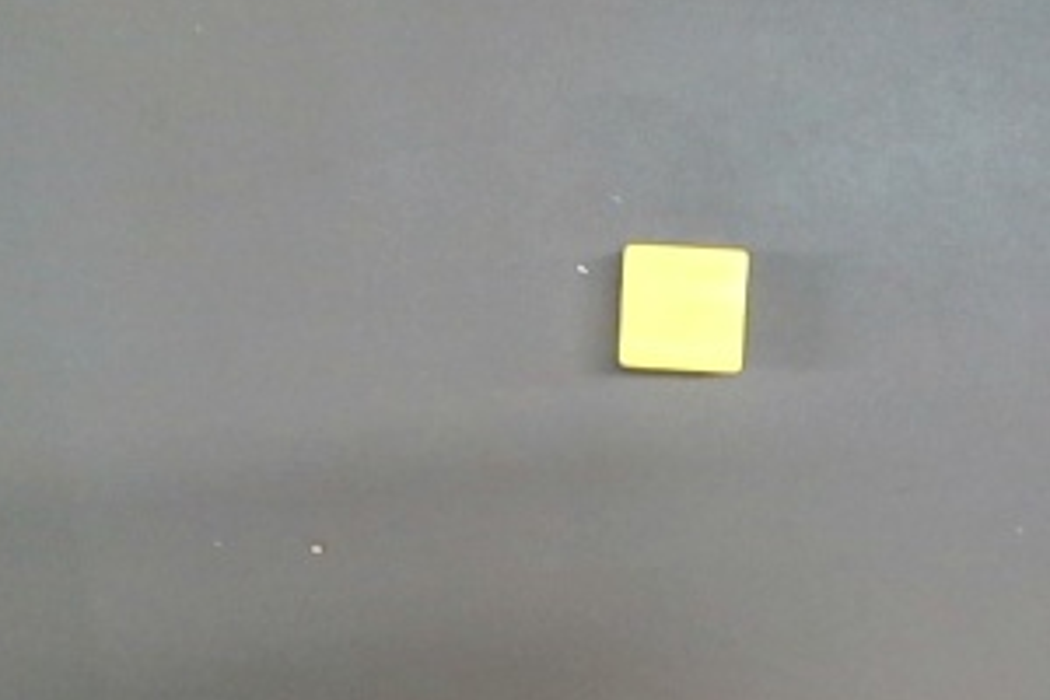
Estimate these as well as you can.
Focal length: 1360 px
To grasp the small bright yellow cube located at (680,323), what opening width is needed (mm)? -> 49
